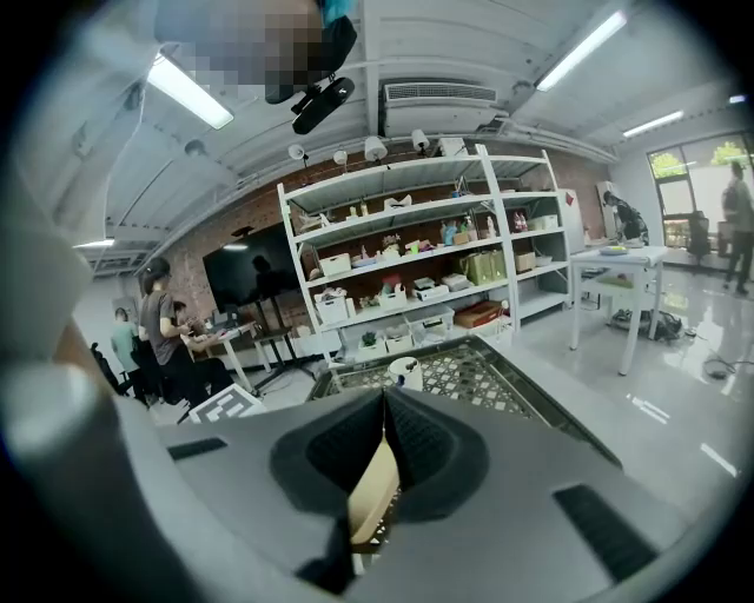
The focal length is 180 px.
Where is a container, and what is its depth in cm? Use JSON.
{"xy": [336, 264], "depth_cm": 142.2}
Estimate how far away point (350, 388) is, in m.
0.541
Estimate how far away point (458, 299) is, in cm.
212.9
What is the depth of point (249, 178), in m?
1.757
